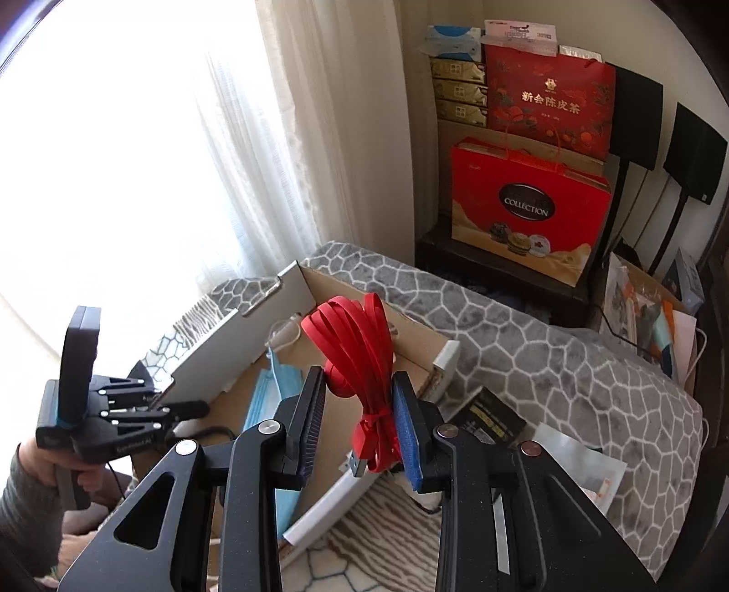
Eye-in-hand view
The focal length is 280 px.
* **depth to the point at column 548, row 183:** 38.6 cm
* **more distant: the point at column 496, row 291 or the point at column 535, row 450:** The point at column 496, row 291
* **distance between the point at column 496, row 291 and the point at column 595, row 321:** 25.1 cm
